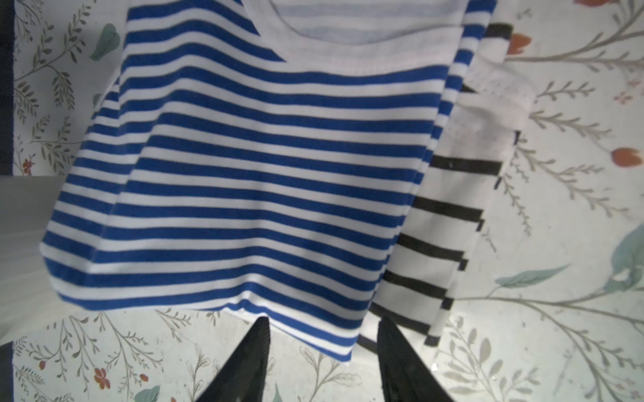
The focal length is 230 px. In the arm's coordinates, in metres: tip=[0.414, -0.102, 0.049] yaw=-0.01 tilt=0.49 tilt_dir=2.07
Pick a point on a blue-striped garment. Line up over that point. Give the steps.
Blue-striped garment: pixel (245, 178)
Where the gripper would land: (337, 293)
Gap right in the picture ≈ -0.038 m
Gap up in the picture ≈ 0.061 m
Picture right, in the arm's axes = (cos(yaw), sin(yaw)) = (cos(-0.01), sin(-0.01)) = (1.000, -0.010)
Picture up, in the arm's axes = (-sin(yaw), cos(yaw)) = (0.010, 1.000)
Move = gap right * picture right + gap up * picture up = -0.038 * (1.000, -0.010) + 0.061 * (0.010, 1.000) = (-0.037, 0.061) m
New position = tip + move = (0.414, -0.102) + (-0.037, 0.061) = (0.377, -0.041) m
Distance to move = sqrt((-0.037)^2 + 0.061^2) = 0.071 m
Already lined up (within 0.02 m)? 0.071 >= 0.02, so no
